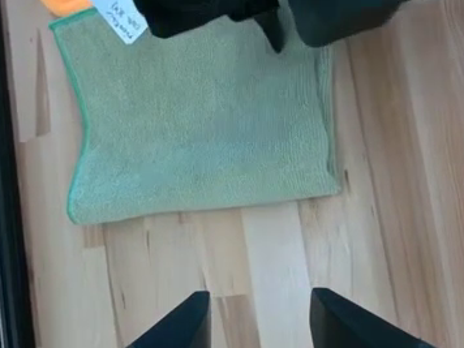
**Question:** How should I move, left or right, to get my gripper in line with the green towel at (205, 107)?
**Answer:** Left

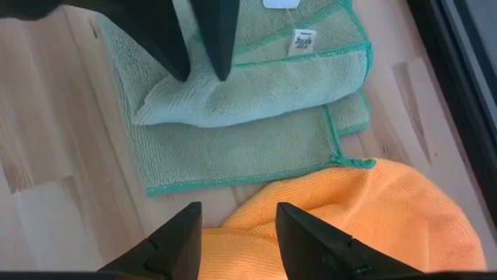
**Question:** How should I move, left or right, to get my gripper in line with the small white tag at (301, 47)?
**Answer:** Right

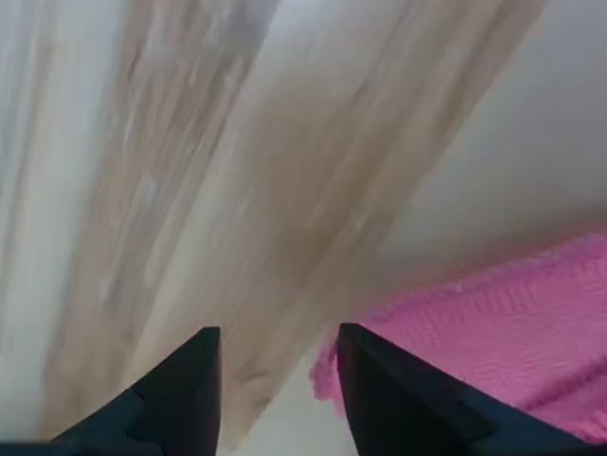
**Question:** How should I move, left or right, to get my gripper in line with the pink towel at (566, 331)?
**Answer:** Right

